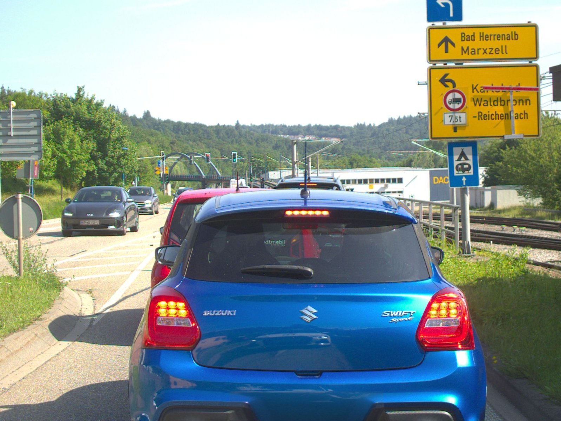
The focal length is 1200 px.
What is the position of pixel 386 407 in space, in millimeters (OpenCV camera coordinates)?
(479, 882, 5435)

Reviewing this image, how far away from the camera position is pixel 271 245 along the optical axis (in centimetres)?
604

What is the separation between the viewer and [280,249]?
5606mm

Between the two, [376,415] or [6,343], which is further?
[6,343]

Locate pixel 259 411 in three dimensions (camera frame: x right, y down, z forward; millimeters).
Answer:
(-94, 907, 5476)

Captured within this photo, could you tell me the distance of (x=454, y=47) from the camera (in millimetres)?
19454

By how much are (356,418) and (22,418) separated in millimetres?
3181

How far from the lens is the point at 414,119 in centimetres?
1961

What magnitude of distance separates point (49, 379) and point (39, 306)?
11.4 ft

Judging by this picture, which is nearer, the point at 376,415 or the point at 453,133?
the point at 376,415

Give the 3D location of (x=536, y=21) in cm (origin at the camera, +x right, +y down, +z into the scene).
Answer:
(417, -305, 1965)

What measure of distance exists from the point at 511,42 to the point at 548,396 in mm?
12104

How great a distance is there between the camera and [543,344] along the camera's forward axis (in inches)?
386

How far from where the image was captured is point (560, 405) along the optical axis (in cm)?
771

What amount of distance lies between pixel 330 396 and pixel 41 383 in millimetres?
4264

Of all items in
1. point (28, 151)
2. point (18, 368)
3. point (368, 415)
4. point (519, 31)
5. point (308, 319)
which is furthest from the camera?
point (28, 151)

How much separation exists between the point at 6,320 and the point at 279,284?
653 cm

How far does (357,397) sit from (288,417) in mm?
338

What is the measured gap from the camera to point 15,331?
10.9 meters

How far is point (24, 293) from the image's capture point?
13.4m

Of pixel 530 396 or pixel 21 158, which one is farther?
pixel 21 158

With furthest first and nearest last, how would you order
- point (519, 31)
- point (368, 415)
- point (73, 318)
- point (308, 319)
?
point (519, 31) > point (73, 318) > point (368, 415) > point (308, 319)

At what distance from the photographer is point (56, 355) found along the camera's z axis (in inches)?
418
